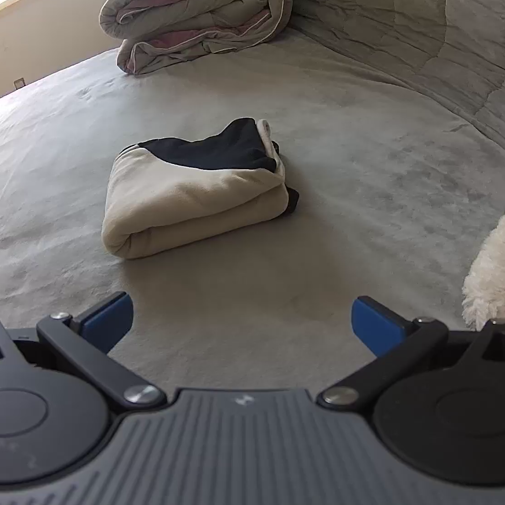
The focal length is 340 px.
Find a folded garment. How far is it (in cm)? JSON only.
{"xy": [193, 196], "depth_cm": 30.5}
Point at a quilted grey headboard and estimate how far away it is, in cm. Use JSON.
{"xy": [489, 18], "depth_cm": 32.3}
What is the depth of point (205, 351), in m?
0.243
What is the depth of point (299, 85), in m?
0.553
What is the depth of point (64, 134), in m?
0.625
